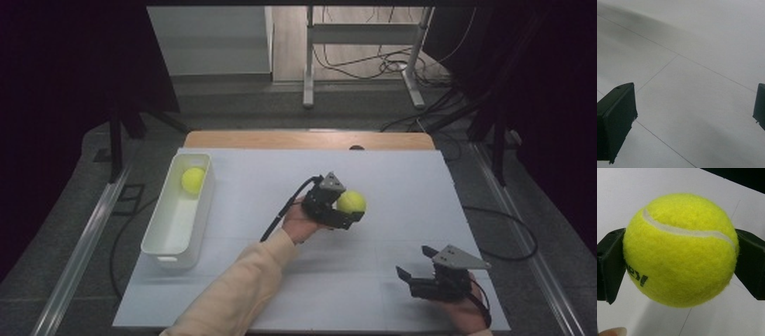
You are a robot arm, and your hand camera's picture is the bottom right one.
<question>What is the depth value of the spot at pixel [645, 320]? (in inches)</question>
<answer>about 6.2 inches</answer>
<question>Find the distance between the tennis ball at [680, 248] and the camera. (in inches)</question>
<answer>about 2.9 inches</answer>
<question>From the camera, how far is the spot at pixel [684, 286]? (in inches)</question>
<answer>about 3.0 inches</answer>
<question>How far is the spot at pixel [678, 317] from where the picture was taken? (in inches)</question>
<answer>about 6.5 inches</answer>
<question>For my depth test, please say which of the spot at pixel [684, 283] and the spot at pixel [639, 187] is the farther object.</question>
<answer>the spot at pixel [639, 187]</answer>
